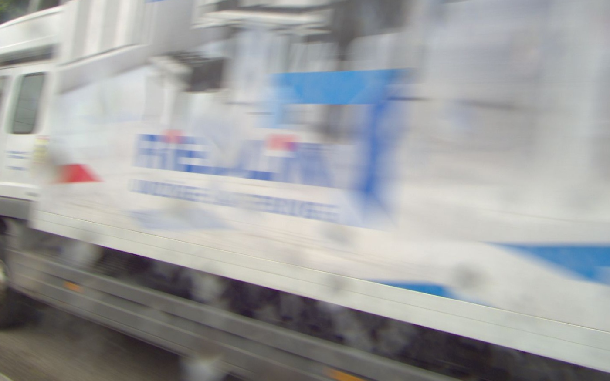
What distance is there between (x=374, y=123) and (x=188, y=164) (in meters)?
1.20

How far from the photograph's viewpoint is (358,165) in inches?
87.7

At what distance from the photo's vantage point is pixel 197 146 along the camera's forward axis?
2.69m

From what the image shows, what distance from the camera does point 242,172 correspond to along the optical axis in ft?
8.35

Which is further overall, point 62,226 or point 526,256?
point 62,226

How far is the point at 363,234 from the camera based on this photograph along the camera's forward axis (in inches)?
85.4

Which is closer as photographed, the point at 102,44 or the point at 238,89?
the point at 238,89

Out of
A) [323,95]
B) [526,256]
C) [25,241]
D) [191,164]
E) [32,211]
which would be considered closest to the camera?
[526,256]

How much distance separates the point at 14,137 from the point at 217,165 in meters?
2.55

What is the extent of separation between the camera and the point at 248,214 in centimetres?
247

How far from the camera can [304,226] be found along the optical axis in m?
2.30

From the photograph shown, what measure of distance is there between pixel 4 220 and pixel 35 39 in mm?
1677

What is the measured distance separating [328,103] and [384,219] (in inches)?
26.3

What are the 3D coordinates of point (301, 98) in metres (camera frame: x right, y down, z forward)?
(-0.02, -0.49, 2.40)

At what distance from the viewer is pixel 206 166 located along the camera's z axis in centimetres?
265

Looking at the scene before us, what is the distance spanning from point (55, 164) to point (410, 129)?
273cm

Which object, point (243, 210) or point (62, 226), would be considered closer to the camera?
point (243, 210)

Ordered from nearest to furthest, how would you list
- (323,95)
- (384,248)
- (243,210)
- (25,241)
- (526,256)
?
(526,256) < (384,248) < (323,95) < (243,210) < (25,241)

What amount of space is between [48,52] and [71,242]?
1726 millimetres

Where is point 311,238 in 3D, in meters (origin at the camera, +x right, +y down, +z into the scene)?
(0.03, 0.25, 2.28)

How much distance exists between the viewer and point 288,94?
2428mm

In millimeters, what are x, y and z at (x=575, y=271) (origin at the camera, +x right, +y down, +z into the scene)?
(1088, 315, 1762)

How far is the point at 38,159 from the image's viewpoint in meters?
3.68
